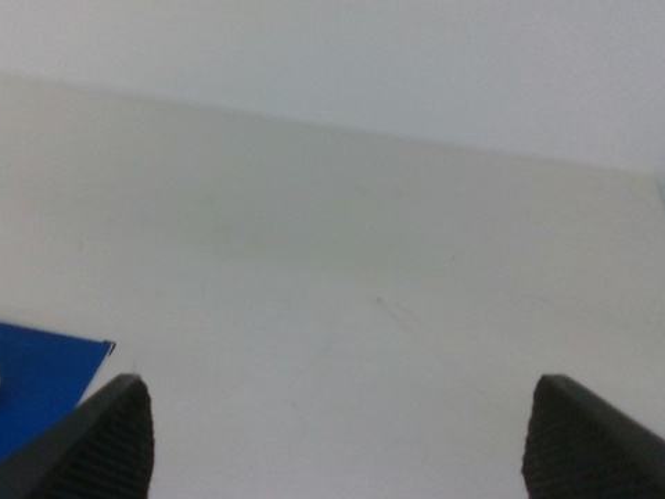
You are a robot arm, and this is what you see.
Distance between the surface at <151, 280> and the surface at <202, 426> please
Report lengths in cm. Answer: 13.2
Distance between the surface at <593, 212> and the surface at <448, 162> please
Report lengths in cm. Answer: 13.6
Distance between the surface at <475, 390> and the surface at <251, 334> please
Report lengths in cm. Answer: 15.0
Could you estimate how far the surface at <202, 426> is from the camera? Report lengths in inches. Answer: 14.4
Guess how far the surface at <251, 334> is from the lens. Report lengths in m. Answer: 0.421
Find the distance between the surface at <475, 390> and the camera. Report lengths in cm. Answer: 39.9
